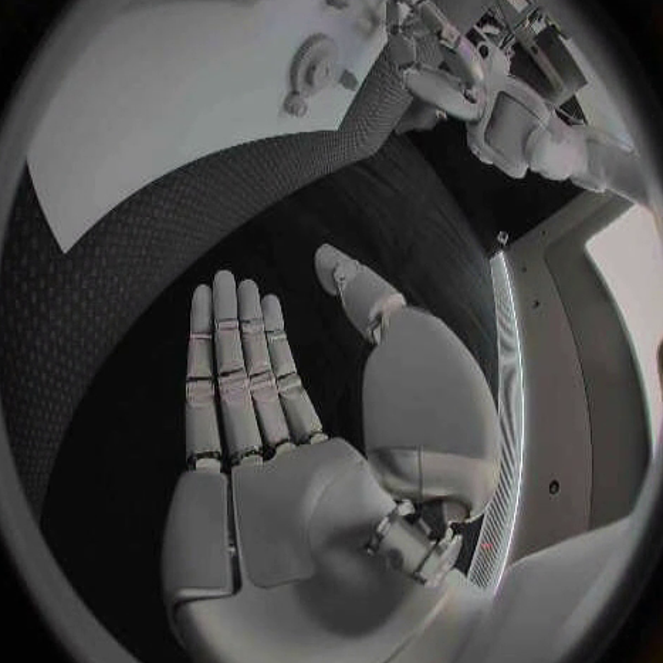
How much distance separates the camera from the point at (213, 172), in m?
Close to 0.144 m.
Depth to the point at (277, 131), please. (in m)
Roughly 0.173 m.
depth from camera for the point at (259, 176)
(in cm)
Maybe 21.3 cm.
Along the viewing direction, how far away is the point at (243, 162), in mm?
Its depth is about 170 mm.
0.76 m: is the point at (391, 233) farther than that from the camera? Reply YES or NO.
YES
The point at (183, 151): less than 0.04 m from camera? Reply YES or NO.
NO
